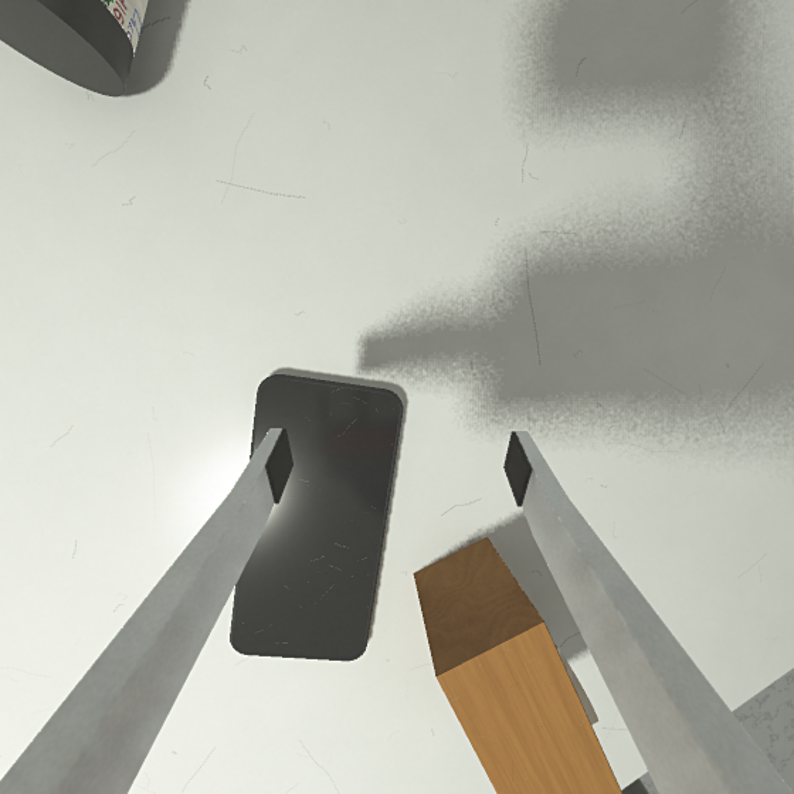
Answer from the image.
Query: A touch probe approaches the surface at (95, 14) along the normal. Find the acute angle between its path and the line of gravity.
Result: 74°
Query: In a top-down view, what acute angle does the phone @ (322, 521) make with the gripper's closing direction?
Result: 82°
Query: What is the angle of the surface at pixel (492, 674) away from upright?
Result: 90°
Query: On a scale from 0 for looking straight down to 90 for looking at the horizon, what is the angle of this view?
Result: 8°
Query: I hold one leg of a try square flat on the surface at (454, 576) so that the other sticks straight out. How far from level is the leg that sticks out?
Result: 0°
